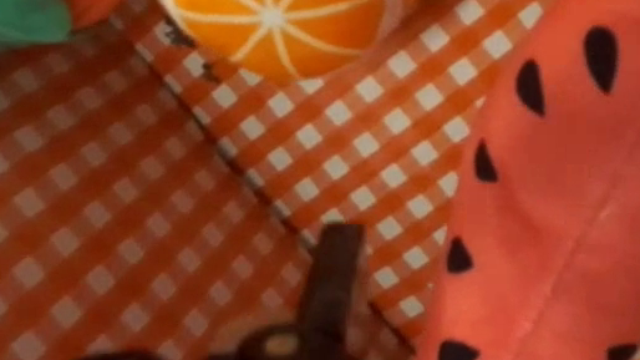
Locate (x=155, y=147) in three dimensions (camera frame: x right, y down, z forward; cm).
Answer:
(-3.9, -0.8, 22.6)

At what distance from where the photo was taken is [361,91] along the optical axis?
0.738 feet

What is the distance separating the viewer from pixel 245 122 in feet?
0.780

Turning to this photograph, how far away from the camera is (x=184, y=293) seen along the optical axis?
0.692ft

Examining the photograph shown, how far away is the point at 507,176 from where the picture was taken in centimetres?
18.1

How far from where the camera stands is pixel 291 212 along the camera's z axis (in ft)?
0.803

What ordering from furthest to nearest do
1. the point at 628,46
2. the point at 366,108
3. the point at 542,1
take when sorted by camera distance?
the point at 366,108 → the point at 542,1 → the point at 628,46

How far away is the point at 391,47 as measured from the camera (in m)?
0.218

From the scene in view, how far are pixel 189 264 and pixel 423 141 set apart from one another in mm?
63

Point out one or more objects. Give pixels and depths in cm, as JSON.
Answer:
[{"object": "watermelon plush toy", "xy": [588, 184], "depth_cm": 16.7}]

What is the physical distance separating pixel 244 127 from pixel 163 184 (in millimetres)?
28

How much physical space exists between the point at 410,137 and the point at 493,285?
0.053 metres

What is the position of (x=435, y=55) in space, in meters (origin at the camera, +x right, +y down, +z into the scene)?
(0.028, -0.030, 0.216)

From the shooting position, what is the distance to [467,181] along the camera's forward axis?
0.194 metres

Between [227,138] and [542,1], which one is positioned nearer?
[542,1]

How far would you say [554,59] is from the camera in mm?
165

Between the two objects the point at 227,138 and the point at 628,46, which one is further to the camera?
the point at 227,138
